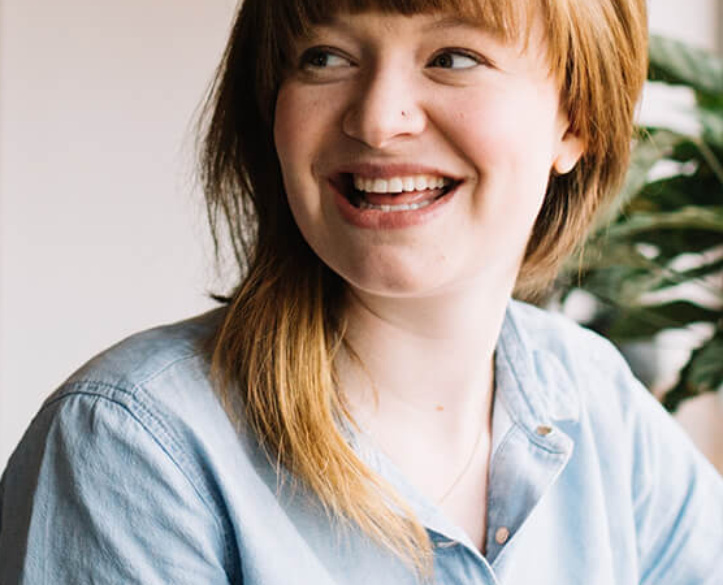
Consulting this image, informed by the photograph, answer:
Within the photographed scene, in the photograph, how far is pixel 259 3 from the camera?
3.23 feet

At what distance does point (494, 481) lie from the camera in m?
1.04

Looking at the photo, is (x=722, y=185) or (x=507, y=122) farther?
(x=722, y=185)

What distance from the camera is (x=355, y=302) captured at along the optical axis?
1035 mm

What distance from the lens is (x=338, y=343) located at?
1.03m

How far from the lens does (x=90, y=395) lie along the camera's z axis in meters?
0.92

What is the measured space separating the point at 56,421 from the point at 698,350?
0.63 metres

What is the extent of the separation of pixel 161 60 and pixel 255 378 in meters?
2.16

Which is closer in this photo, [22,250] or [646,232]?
[646,232]

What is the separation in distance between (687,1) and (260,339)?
2058 millimetres

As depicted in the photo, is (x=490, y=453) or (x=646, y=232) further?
(x=646, y=232)

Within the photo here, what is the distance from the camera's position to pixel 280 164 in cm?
104

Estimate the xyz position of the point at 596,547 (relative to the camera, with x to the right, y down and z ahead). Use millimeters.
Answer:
(163, 177, 1055)

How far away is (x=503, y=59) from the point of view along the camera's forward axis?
0.95 m

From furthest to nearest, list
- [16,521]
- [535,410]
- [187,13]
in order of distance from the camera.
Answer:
[187,13]
[535,410]
[16,521]

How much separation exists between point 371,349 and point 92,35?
2.13 meters

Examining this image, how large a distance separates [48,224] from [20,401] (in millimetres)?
367

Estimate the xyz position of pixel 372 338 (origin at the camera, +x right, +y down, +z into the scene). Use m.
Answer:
(0.01, 0.03, 1.04)

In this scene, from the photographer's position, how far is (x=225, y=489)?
916 mm

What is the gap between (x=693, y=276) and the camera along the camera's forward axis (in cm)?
134

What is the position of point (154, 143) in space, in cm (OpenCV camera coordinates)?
(-42, -30, 305)

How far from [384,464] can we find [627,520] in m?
0.21

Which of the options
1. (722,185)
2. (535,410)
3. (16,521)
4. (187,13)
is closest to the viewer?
(16,521)
